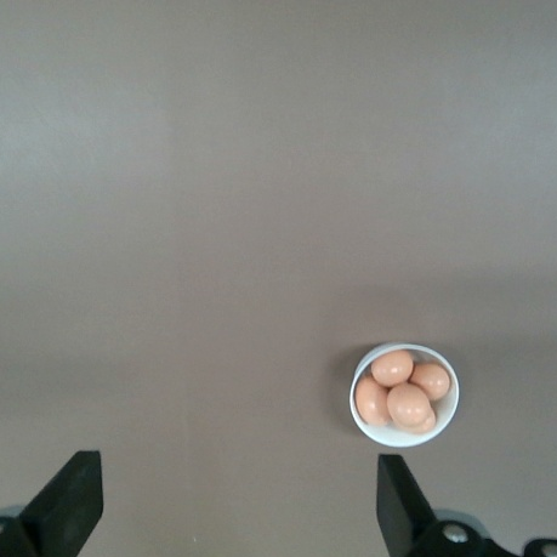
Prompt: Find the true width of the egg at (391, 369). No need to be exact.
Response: 4 cm.

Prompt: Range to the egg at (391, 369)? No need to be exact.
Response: 50 cm.

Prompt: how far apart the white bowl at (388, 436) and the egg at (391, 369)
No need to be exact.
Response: 8 cm.

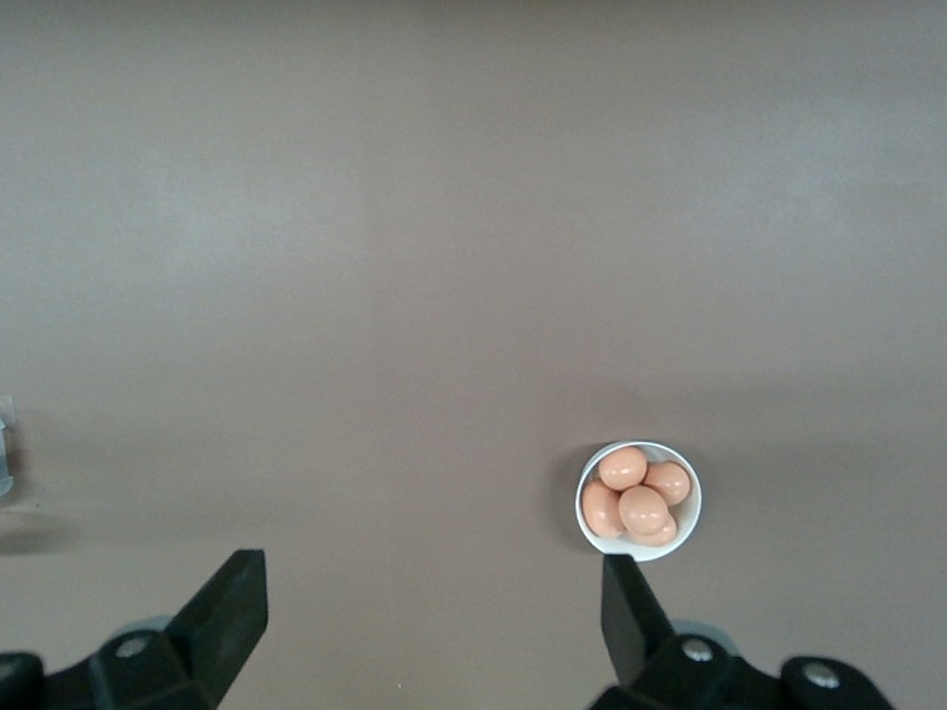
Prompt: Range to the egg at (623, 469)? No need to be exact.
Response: 53 cm.

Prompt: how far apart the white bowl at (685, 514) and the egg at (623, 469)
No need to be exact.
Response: 8 cm.

